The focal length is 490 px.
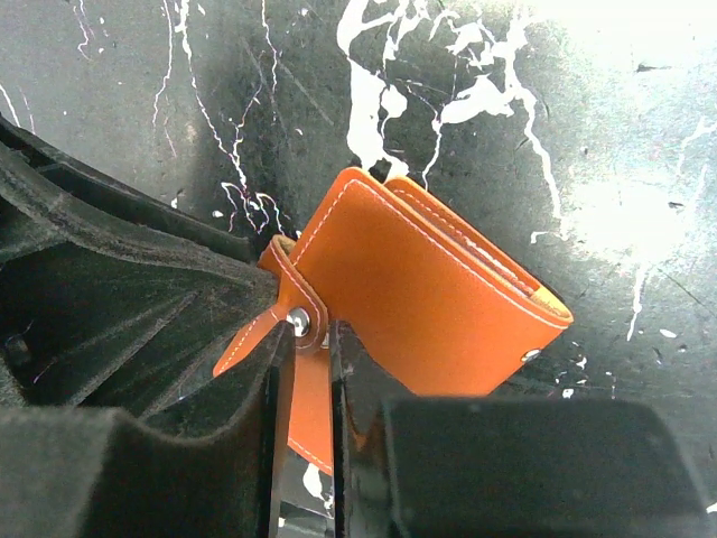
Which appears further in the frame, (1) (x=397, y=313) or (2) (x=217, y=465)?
(1) (x=397, y=313)

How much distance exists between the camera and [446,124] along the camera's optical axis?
141 millimetres

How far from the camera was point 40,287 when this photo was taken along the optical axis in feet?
0.30

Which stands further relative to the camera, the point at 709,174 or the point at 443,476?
the point at 709,174

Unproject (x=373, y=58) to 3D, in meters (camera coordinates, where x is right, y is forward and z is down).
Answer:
(0.004, 0.139, -0.060)

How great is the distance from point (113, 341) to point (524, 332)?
11.1cm

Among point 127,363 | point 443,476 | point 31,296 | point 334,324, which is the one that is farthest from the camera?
point 334,324

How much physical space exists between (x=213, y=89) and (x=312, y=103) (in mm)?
34

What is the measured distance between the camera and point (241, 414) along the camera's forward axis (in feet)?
0.24

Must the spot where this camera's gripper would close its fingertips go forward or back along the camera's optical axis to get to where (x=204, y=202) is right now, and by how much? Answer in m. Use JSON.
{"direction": "forward", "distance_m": 0.024}

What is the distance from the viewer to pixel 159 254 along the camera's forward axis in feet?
0.34

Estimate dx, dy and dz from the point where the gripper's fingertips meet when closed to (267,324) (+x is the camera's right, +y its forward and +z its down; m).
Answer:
(-0.016, 0.014, 0.000)

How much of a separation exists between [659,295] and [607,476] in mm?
136

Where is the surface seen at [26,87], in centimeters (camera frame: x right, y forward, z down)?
(-12.2, 17.2, -6.7)

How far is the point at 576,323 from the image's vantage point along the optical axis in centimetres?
15.6

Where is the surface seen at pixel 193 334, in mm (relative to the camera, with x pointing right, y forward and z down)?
(-47, 135, 19)

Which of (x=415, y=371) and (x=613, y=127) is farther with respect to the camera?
(x=415, y=371)

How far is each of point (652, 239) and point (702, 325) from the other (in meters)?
0.03

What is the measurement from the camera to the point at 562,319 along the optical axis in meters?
0.14

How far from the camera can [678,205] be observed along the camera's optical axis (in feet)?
0.44

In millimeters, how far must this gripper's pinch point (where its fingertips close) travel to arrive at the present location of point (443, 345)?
41

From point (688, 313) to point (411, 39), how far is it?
113mm

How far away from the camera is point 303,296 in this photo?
0.15 meters

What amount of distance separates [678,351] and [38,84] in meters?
0.23

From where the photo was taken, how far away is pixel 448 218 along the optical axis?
146 millimetres

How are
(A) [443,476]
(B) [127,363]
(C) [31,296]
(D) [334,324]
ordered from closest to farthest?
(A) [443,476], (C) [31,296], (B) [127,363], (D) [334,324]

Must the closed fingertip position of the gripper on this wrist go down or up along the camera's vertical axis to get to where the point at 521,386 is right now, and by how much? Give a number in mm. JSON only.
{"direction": "down", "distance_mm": 21}
